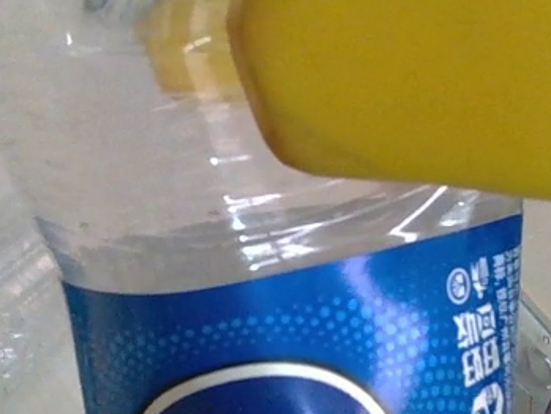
For this image, determine the depth of the surface at (179, 286).

2.3 in

Taking 1.3 in as the threshold, is the surface at (95, 345) beyond it from the camera? True or false?

True

How far back from the lens is the surface at (95, 375)?

2.5 in

Given 2 in, is the surface at (510, 242) nearer the camera than that? True or false?

False

What's farther from the viewpoint: the surface at (536, 334) or the surface at (153, 283)?

The surface at (536, 334)

Is the gap between the camera and the surface at (466, 198) smaller than 4 in? True or false?

True

